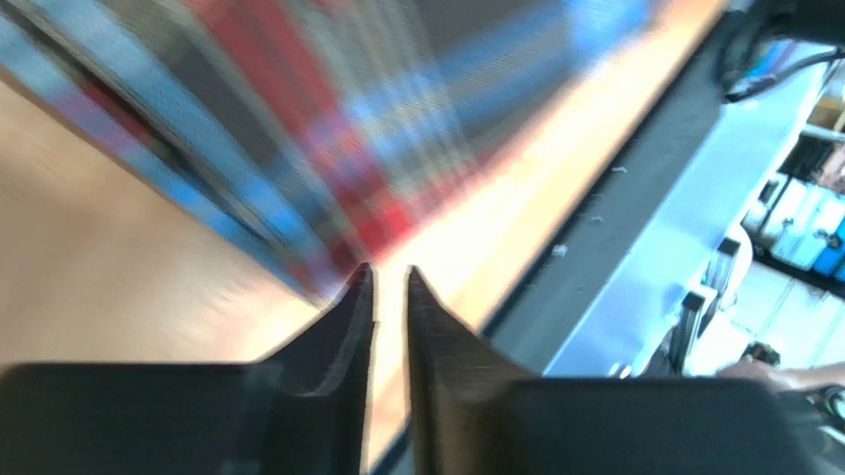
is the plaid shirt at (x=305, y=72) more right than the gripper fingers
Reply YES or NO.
NO.
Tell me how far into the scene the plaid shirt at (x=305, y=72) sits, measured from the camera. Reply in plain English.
Measured from the camera, the plaid shirt at (x=305, y=72) is 4.7 in away.
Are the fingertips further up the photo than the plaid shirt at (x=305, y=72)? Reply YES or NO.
NO.
